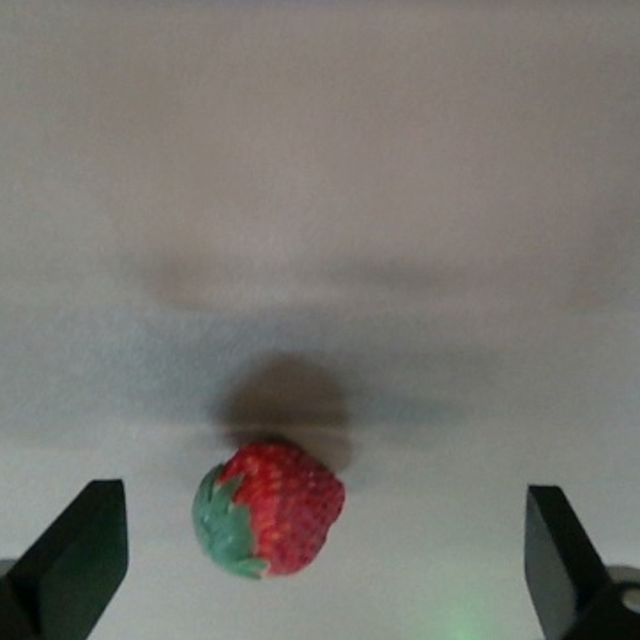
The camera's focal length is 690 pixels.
Question: Can you estimate how wide the strawberry at pixel (264, 506) actually is?
Answer: 3.4 cm

Question: For this image, determine the depth of the strawberry at pixel (264, 506).
Answer: 16.2 cm

